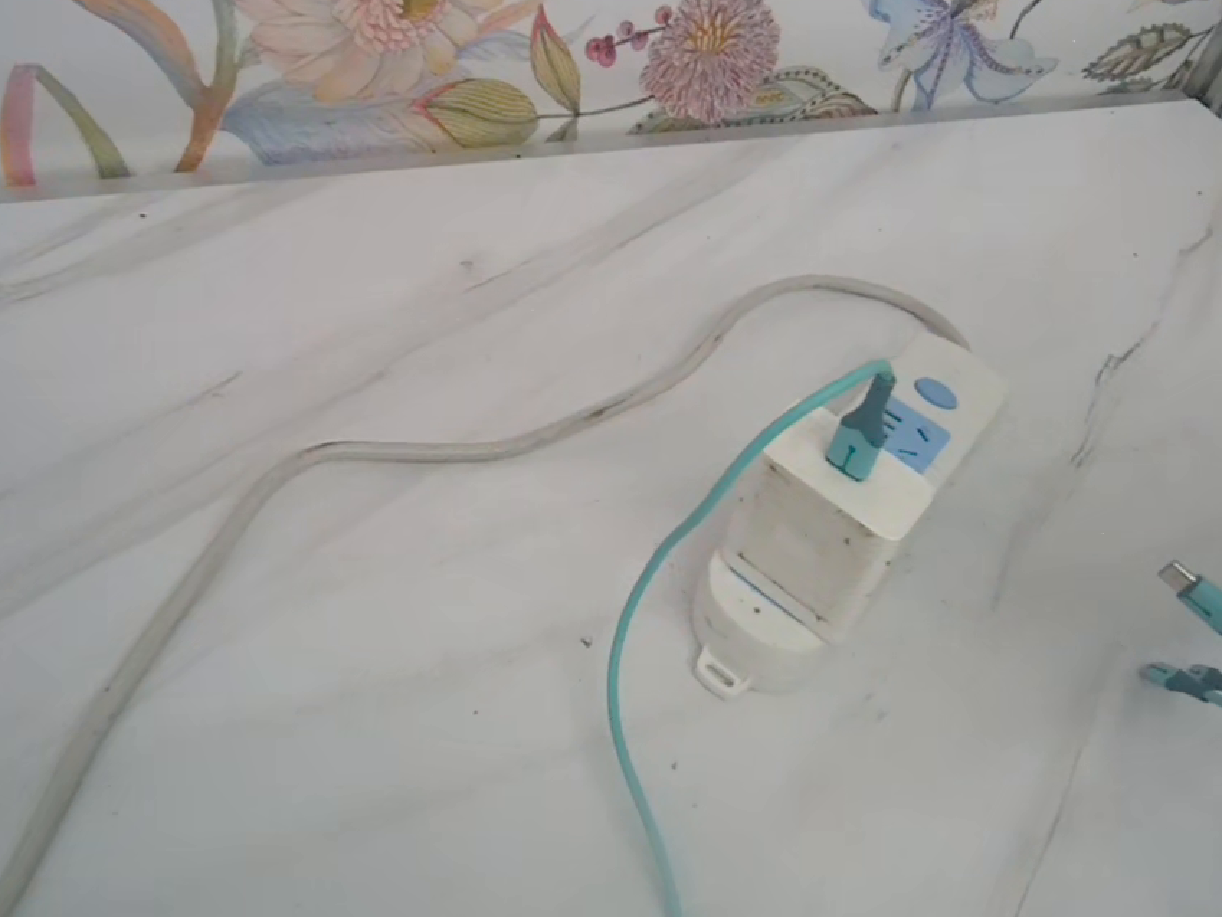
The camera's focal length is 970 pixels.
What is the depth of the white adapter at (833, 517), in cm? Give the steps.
True size ≈ 4.9 cm
Opposite edges: (759, 467), (894, 558)
Apparent size = √((894 − 759)² + (558 − 467)²) = 163 px
Depth = focal length × true size ÷ apparent size = 970 × 4.9 ÷ 163 = 29.2 cm
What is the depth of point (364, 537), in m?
0.354
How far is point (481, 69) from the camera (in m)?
0.525
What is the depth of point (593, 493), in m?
0.388
